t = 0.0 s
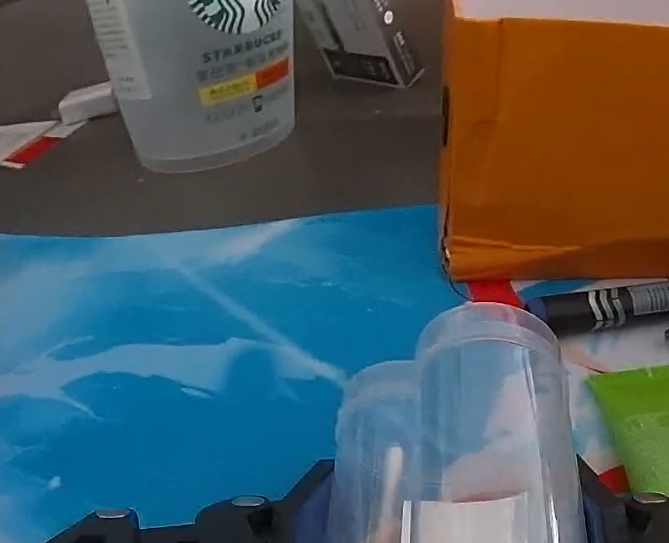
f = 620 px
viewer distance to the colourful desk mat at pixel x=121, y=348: 23.7 cm.
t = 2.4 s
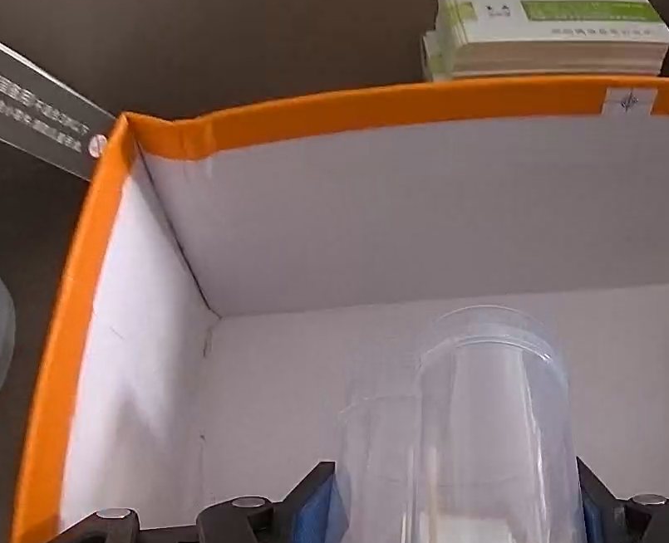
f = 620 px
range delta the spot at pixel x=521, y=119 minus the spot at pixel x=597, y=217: -3.1 cm.
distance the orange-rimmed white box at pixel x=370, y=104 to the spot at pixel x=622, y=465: 14.3 cm.
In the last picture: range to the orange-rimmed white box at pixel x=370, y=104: 16.0 cm.
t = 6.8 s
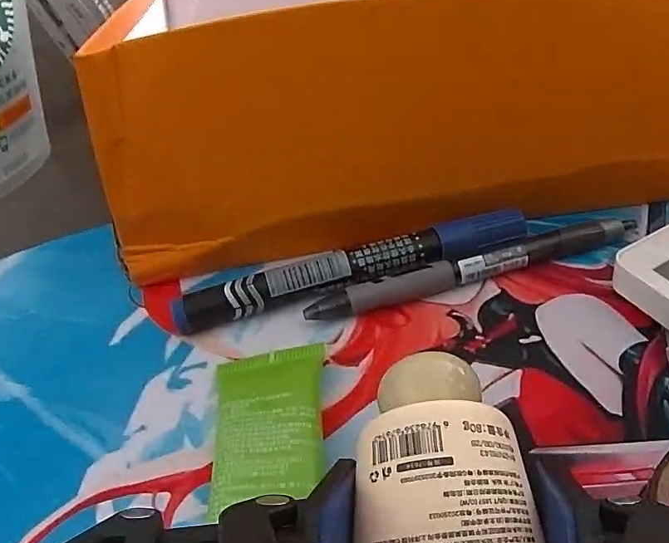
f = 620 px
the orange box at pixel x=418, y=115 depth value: 22.5 cm.
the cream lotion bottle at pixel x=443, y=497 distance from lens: 11.8 cm.
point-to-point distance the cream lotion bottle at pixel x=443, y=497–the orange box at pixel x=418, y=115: 15.0 cm.
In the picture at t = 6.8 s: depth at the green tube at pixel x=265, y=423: 17.9 cm.
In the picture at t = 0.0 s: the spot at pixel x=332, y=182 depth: 33.6 cm.
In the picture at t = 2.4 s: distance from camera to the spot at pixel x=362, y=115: 16.3 cm.
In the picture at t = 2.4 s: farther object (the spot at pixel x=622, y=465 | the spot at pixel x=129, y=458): The spot at pixel x=622, y=465.
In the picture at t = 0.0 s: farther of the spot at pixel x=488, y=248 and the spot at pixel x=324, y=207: The spot at pixel x=324, y=207.
